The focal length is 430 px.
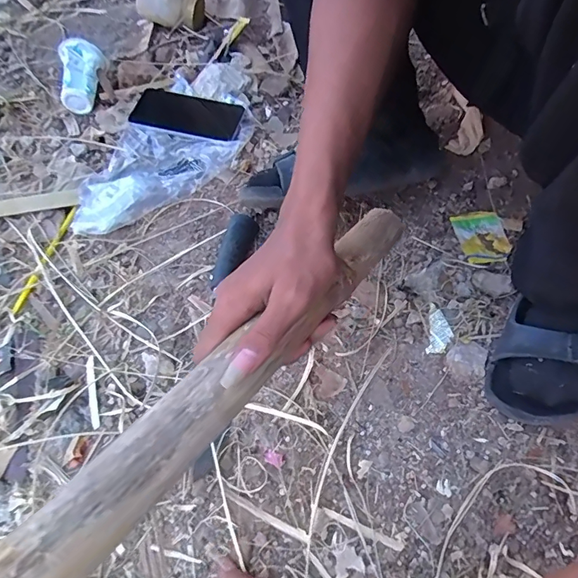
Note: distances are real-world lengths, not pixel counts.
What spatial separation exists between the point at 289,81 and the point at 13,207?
45.0cm

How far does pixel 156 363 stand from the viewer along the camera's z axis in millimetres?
442

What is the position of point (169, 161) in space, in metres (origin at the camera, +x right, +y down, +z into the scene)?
(-0.173, -0.186, 0.652)

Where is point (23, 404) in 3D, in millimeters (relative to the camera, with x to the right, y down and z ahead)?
(-254, 112, 426)

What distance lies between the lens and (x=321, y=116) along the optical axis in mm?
315

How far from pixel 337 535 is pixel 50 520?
9.10 inches

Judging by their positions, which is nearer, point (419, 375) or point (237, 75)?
point (419, 375)

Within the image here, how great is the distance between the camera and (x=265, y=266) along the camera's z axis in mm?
289

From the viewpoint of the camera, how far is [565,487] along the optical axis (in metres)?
0.34

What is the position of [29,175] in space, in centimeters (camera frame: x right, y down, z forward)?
(-36.3, -15.8, 63.8)

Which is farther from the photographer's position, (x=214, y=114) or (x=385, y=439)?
(x=214, y=114)

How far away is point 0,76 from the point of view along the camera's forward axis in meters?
0.78

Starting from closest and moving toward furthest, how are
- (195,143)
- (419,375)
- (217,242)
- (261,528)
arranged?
(261,528) < (419,375) < (217,242) < (195,143)

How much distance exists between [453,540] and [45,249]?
1.813 ft

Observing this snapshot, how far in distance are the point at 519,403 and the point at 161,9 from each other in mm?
830

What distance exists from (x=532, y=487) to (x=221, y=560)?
27.0cm

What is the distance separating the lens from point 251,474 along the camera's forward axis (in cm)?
38.0

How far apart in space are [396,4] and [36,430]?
0.48 metres

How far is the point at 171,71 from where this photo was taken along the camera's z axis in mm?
737

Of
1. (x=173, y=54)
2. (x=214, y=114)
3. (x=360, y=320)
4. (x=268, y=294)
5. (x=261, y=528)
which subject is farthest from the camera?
(x=214, y=114)

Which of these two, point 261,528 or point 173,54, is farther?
point 173,54

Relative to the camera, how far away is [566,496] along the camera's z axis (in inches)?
13.53

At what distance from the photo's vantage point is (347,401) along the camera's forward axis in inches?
16.32
